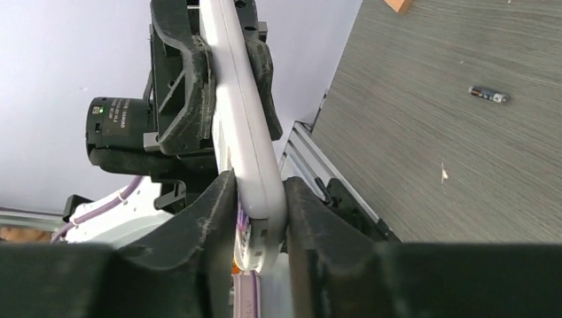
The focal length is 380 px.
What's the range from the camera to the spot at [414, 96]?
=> 488 mm.
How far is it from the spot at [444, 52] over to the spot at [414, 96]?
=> 64 mm.
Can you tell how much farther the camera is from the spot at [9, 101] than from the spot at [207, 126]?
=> 441 mm.
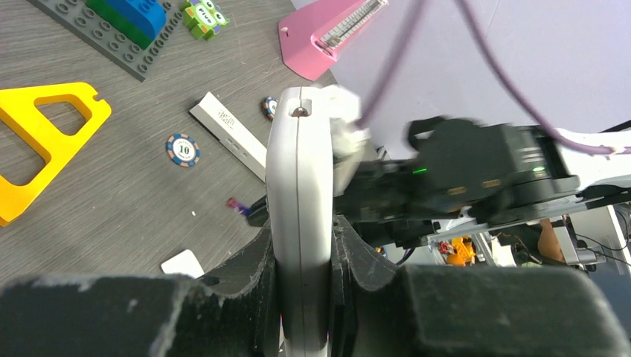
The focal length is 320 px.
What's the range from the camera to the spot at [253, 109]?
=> 486 mm.
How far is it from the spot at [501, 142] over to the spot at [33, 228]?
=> 341 mm.
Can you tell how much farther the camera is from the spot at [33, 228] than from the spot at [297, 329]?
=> 139 mm.
